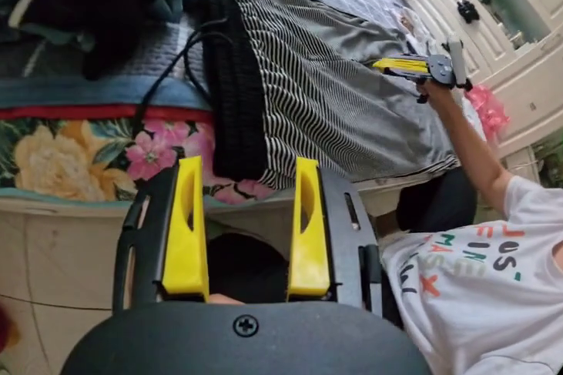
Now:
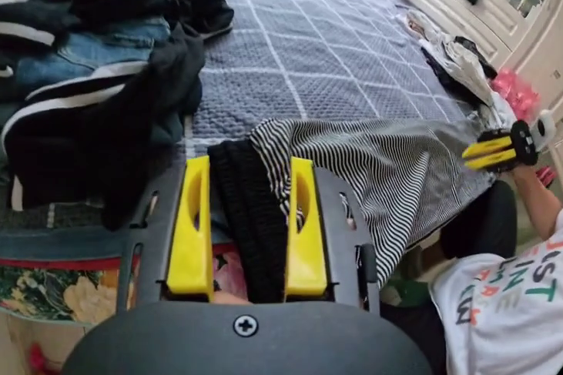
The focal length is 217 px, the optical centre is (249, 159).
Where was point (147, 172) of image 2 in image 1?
[139, 38]
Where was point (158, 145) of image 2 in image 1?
[157, 14]
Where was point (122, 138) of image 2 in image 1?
out of view
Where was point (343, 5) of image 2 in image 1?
out of view
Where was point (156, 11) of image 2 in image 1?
out of view
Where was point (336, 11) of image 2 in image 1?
out of view
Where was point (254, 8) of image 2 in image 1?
out of view
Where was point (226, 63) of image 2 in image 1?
out of view
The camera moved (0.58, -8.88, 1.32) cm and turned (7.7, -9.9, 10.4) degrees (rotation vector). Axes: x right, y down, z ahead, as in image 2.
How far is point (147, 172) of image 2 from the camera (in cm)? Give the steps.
Match in image 1: (139, 38)
Lens distortion: too large to triangulate
Depth by eye ≈ 19.7 cm
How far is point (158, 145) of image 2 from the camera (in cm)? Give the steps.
Match in image 1: (157, 14)
Lens distortion: too large to triangulate
Depth by eye ≈ 19.5 cm
